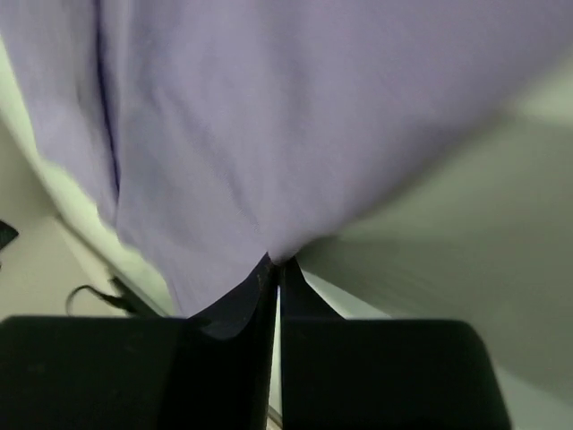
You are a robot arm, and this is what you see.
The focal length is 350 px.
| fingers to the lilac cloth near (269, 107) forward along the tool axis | 1.2 cm. |
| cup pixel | No cup visible. |
